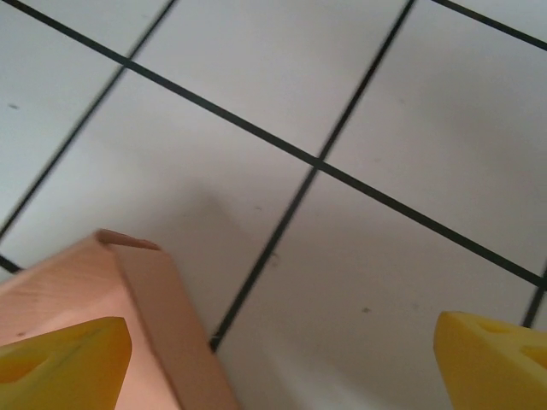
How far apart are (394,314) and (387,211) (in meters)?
0.041

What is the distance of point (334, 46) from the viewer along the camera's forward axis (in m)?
0.154

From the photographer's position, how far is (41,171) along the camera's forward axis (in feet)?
0.474

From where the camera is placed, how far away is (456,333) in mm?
83

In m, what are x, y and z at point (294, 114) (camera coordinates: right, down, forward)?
(0.009, -0.041, 0.147)

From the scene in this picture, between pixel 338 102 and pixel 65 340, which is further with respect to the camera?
pixel 338 102

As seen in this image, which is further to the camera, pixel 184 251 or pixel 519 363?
pixel 184 251

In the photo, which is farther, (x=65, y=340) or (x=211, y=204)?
(x=211, y=204)

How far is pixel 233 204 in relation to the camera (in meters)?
0.140

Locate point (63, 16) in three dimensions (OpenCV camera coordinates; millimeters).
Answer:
(-101, -92, 161)

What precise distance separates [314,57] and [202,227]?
0.300ft

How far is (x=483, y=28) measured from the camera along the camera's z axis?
0.507 ft

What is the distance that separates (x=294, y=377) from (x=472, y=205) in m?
0.099

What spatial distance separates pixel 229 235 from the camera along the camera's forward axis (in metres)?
0.137

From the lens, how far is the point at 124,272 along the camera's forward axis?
9.7 cm

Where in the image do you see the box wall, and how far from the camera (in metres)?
[167,320], 0.106 metres

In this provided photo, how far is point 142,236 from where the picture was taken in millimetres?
138
